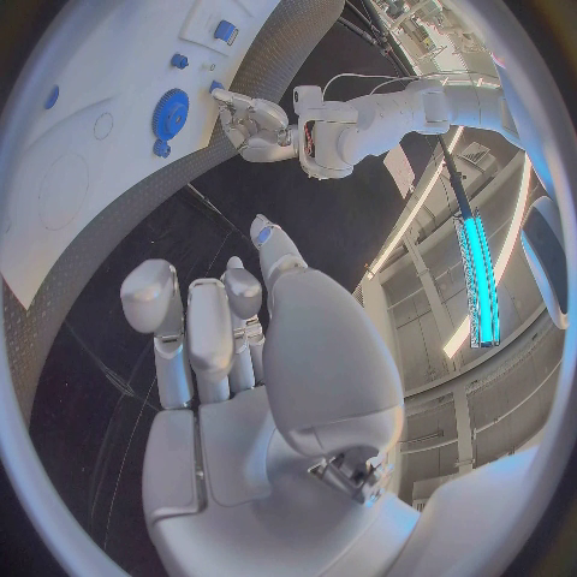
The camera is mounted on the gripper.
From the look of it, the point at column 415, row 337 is 83.4 in from the camera.
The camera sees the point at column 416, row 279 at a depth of 90.5 in.
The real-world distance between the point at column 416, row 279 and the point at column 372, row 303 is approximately 43.3 in.
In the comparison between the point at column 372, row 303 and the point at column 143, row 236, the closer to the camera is the point at column 143, row 236.
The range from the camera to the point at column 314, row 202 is 38.1 in.
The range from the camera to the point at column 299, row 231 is 40.5 in.
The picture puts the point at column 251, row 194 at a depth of 36.0 in.
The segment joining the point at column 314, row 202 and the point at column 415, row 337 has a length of 100.5 in.
